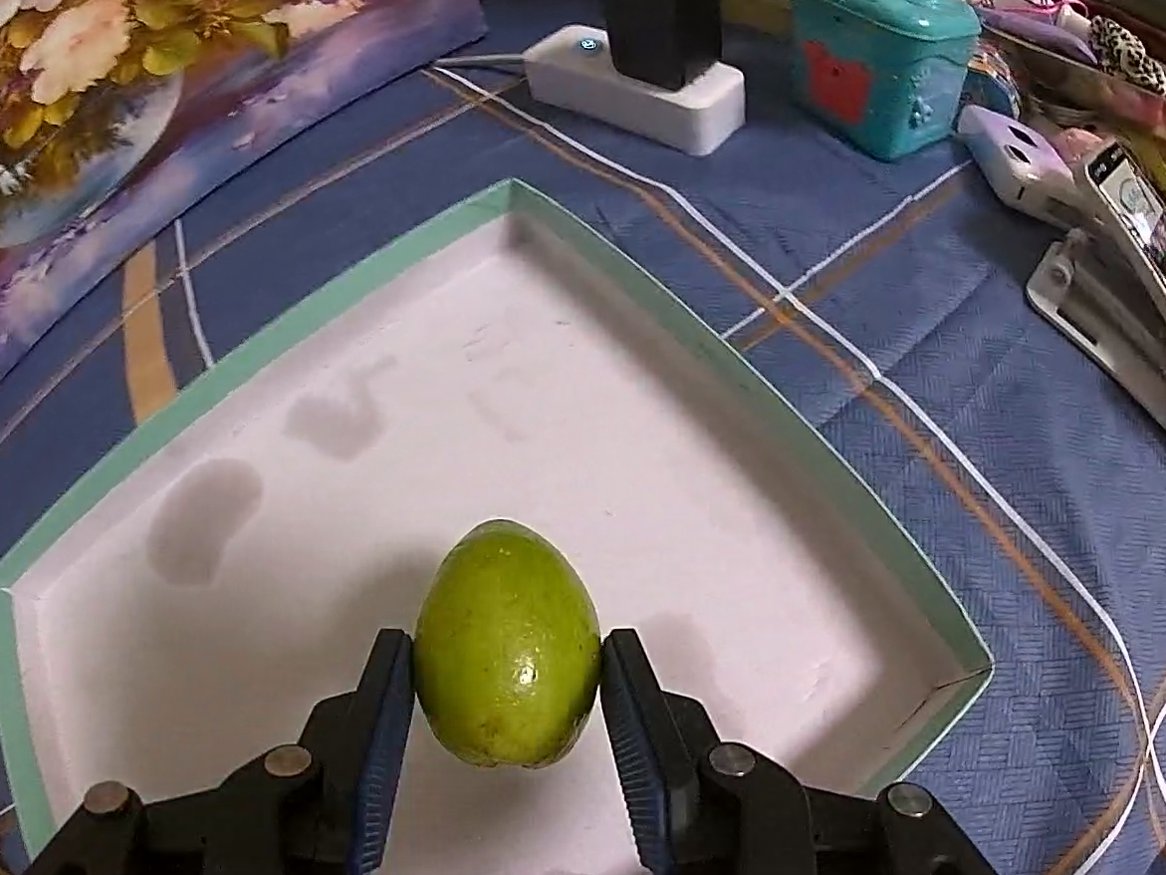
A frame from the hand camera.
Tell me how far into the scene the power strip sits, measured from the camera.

The power strip sits about 26.0 cm away.

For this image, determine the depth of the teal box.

17.2 cm.

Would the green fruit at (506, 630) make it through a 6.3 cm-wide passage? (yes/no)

yes

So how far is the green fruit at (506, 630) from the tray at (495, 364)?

roughly 12.8 cm

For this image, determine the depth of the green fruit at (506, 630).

It's roughly 11.1 cm from the lens.

